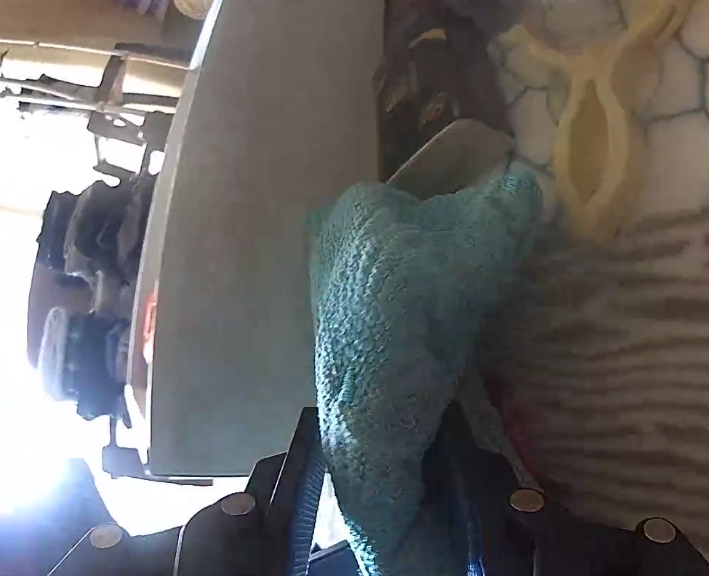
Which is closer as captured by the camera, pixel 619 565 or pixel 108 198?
pixel 619 565

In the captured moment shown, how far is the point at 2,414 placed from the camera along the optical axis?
129.9 cm

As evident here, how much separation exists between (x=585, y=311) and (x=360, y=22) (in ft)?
0.755

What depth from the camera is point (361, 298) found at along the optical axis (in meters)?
0.107

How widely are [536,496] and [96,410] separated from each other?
1154 mm

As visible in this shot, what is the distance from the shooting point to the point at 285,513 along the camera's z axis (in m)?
0.078

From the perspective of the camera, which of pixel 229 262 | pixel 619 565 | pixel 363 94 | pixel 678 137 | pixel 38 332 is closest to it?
pixel 619 565

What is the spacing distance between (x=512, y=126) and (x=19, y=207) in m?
1.856

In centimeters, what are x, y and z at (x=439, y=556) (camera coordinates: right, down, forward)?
(1.9, 6.3, 9.0)

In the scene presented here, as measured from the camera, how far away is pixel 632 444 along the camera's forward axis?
8.7cm

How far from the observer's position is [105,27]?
147.8cm

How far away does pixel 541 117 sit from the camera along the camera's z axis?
12.7cm

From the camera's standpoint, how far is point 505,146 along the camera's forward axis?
0.141m

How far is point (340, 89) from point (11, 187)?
69.00 inches

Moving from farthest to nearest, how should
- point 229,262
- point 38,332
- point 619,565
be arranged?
point 38,332 → point 229,262 → point 619,565

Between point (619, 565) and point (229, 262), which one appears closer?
point (619, 565)

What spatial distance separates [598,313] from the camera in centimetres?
10.2

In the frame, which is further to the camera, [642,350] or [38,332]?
[38,332]

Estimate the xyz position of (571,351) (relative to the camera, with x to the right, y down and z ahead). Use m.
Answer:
(0.058, 0.017, 0.109)

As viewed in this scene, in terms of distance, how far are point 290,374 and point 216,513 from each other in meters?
0.124

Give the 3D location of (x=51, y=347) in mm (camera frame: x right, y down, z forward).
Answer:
(-763, 141, 929)

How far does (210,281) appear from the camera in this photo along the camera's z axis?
184mm
